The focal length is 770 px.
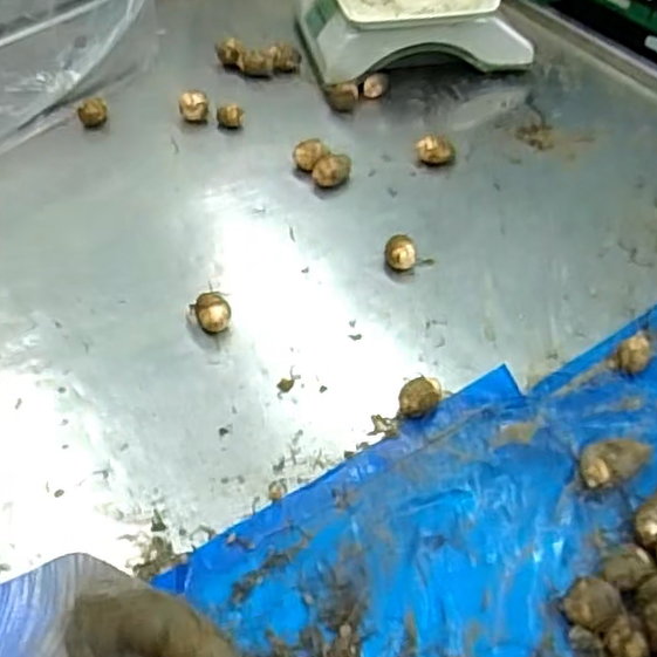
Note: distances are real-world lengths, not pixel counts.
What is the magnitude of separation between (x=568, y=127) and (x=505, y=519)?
0.560m

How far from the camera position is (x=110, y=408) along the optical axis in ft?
2.292

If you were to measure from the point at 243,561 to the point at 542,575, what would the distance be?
0.770ft

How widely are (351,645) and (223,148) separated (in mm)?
601

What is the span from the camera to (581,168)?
0.944 m

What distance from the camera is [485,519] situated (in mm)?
657

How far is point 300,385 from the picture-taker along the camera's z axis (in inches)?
28.73

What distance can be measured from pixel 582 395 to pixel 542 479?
10.3 cm

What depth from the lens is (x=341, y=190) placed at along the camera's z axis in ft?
2.970

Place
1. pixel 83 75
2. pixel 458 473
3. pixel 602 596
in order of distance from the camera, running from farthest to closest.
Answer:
pixel 83 75 > pixel 458 473 > pixel 602 596

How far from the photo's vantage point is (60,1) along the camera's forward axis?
34.14 inches

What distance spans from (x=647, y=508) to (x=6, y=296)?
62.5 centimetres

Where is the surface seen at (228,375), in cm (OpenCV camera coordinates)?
(-9.6, 4.4, 73.4)

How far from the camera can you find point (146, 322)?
766 millimetres

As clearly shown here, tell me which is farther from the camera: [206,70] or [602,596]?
[206,70]

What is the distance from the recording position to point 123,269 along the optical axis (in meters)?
0.809

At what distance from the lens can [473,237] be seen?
0.864 m

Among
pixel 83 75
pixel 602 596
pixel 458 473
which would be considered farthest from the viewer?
pixel 83 75

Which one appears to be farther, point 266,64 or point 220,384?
point 266,64

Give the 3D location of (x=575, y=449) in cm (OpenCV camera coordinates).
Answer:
(21.6, 10.5, 70.2)

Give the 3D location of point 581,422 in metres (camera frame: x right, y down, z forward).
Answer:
(0.227, 0.083, 0.721)

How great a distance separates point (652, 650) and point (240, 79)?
2.661ft

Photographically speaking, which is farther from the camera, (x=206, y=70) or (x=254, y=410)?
(x=206, y=70)
